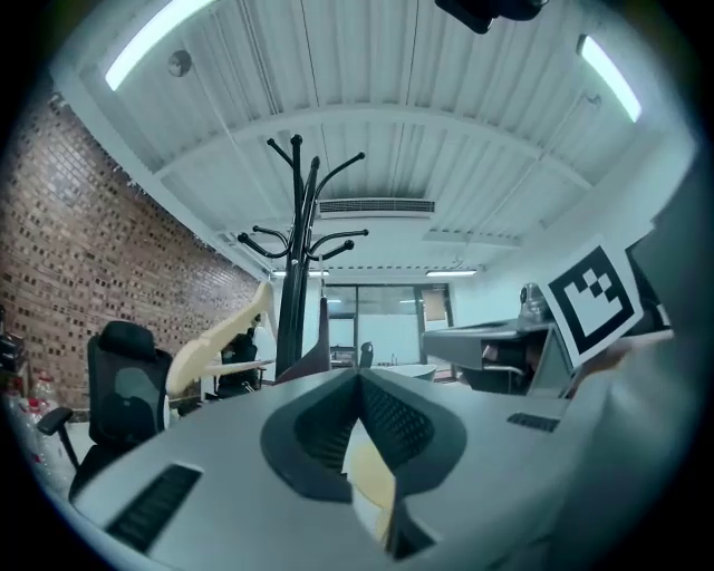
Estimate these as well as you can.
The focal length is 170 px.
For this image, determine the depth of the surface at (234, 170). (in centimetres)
212.4
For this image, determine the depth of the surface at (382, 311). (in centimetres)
624.7
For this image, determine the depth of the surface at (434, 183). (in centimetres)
257.7
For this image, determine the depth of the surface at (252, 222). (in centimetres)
342.3
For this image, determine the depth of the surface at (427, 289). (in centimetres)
654.7
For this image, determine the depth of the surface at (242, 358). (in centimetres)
279.2
